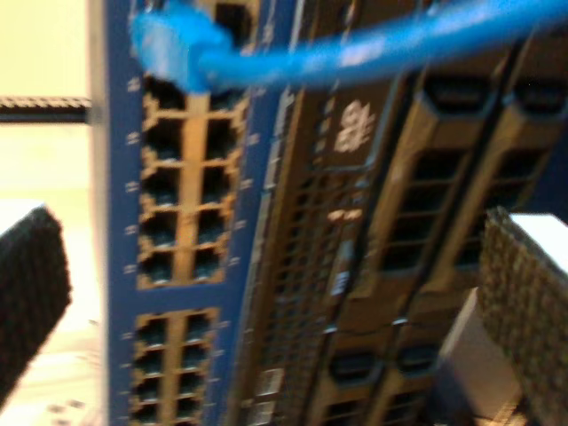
Q: Between the spot at pixel (x=347, y=350) and the blue switch at (x=178, y=223), what's closest to the camera?
A: the blue switch at (x=178, y=223)
Q: Checking: how far is the spot at pixel (x=164, y=355) from my camera right now?
A: 19.1 centimetres
Q: What is the distance between the camera and the spot at pixel (x=503, y=192)?
A: 17.2 centimetres
Q: Please tell me the depth of the spot at pixel (x=469, y=264) as seen from the camera.
A: 18.9 centimetres
Q: depth from camera for the spot at pixel (x=322, y=330)
A: 19.7 centimetres
